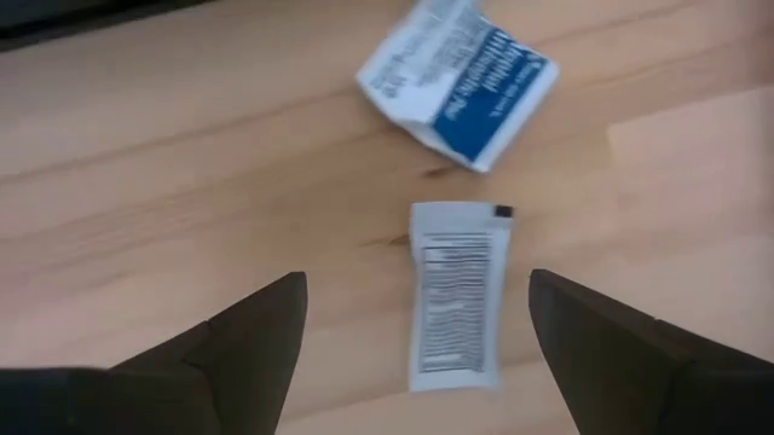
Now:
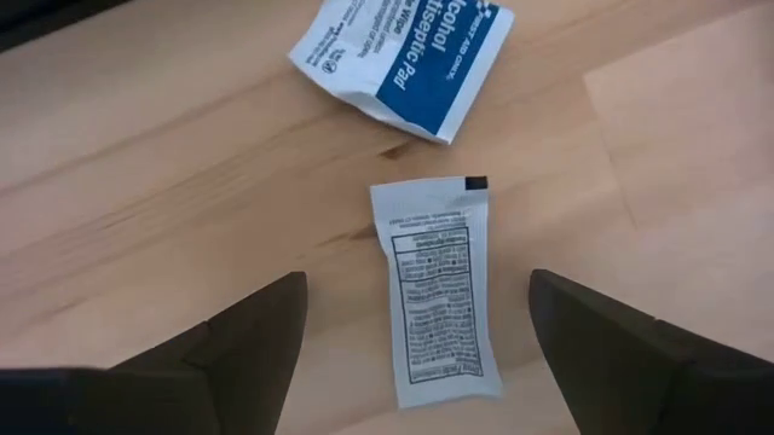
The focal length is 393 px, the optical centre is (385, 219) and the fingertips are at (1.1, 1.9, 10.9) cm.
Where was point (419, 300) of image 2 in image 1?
[439, 304]
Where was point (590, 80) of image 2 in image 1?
[613, 133]
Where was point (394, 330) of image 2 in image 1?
[414, 326]
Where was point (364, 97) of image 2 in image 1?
[418, 124]
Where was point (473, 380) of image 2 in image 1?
[474, 374]
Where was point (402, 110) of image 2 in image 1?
[449, 139]
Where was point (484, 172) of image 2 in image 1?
[510, 202]
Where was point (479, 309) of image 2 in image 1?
[489, 317]
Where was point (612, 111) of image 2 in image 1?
[626, 163]
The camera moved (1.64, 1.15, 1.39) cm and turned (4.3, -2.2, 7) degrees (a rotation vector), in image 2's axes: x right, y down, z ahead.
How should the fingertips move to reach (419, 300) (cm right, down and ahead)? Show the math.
Same point in image 1: (439, 304)
Lens distortion: small
Corrected for the turn = (439, 304) rotated by (-4.3, 2.2, -7) degrees = (468, 328)
Disparity in x = 468 − 419 = 49 px
Pixels from centre = 468 − 385 = 83 px
Depth = (focal length × move right − pixels from centre × move ahead) ÷ disparity = (393 × 1.64 − 83 × 1.39) ÷ 49 = (644.52 − 115.37) ÷ 49 = 529.15 ÷ 49 = 10.8 cm
Right of the camera = (x − centre x) × depth ÷ focal length = (419 − 385) × 10.8 ÷ 393 = 0.9 cm
Down from the camera = (y − centre y) × depth ÷ focal length = (300 − 219) × 10.8 ÷ 393 = 2.2 cm
Offset = (right, down, depth) − fingertips = (0.9, 2.2, 10.8) − (1.1, 1.9, 10.9) = (-0.2, 0.3, -0.1) cm
Would the fingertips close on that exact spot? yes
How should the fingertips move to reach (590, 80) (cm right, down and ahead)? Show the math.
Same point in image 1: (613, 133)
Lens distortion: small
Corrected for the turn = (613, 133) rotated by (-4.3, 2.2, -7) degrees = (619, 134)
Disparity in y = 134 − 80 = 54 px
Pixels from centre = 134 − 219 = -85 px
Depth = (focal length × move down − pixels from centre × move ahead) ÷ disparity = (393 × 1.15 − (-85) × 1.39) ÷ 54 = (451.95 − (-118.15)) ÷ 54 = 570.1 ÷ 54 = 10.6 cm
Right of the camera = (x − centre x) × depth ÷ focal length = (590 − 385) × 10.6 ÷ 393 = 5.5 cm
Down from the camera = (y − centre y) × depth ÷ focal length = (80 − 219) × 10.6 ÷ 393 = -3.7 cm
Offset = (right, down, depth) − fingertips = (5.5, -3.7, 10.6) − (1.1, 1.9, 10.9) = (4.4, -5.6, -0.3) cm
Would the fingertips close on that exact spot? no
